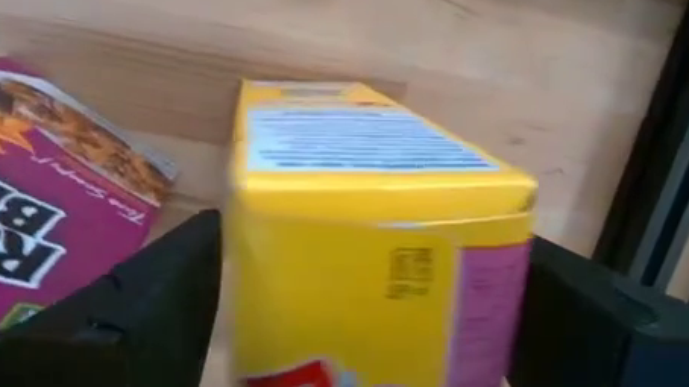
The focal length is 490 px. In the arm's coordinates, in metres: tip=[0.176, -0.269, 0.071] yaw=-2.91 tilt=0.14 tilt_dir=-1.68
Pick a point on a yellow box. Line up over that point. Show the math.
Yellow box: pixel (372, 255)
Going straight down, the gripper lands at: (353, 232)
Error right in the image ≈ -0.002 m
Error up in the image ≈ 0.010 m (measured parallel to the ground, though from here the point appears below the landing spot)
Image right, in the arm's axes = (cos(yaw), sin(yaw)) = (cos(-2.91), sin(-2.91)) = (-0.973, -0.230)
Image up, in the arm's axes = (-sin(yaw), cos(yaw)) = (0.230, -0.973)
Move = error right * image right + error up * image up = -0.002 * (-0.973, -0.230) + 0.010 * (0.230, -0.973) = (0.004, -0.009) m
Target = tip + move = (0.176, -0.269) + (0.004, -0.009) = (0.180, -0.278) m
Distance to move = sqrt(0.004^2 + (-0.009)^2) = 0.010 m
Lined up before moving (within 0.02 m)? 0.010 < 0.02, so yes
